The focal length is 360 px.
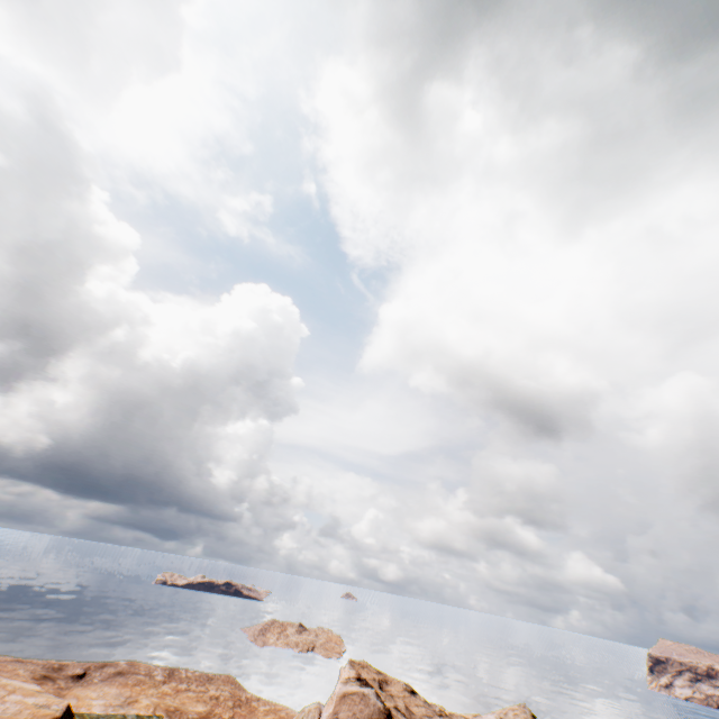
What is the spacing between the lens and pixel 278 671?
7269 cm

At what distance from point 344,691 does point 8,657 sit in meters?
30.8

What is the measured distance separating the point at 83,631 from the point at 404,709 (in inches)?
2818

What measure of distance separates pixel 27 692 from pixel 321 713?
2496cm

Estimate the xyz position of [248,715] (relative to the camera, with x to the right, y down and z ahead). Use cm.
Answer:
(-1143, 3672, 3712)

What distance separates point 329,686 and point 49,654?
4868 cm

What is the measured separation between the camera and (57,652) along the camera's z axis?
6069 cm

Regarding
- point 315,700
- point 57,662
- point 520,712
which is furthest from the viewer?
point 315,700

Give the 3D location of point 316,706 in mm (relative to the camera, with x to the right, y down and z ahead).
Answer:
(-4373, 35038, 36344)

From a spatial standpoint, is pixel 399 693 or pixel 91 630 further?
pixel 91 630

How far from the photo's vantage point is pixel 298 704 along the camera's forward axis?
5866cm

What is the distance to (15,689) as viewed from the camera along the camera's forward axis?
84.1ft

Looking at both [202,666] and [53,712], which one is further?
[202,666]

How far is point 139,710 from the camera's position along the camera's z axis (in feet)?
104

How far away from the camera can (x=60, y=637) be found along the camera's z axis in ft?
222

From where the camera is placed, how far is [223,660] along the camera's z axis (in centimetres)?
7281

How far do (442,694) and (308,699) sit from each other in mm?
34666

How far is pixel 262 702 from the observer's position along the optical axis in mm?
40000

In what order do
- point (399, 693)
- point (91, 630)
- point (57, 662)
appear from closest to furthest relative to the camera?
1. point (57, 662)
2. point (399, 693)
3. point (91, 630)

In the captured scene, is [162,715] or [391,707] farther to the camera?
[391,707]

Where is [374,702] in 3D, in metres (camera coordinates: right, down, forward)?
(1.48, 33.59, 35.19)

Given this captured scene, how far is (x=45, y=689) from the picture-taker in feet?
97.5

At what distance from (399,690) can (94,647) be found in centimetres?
5707
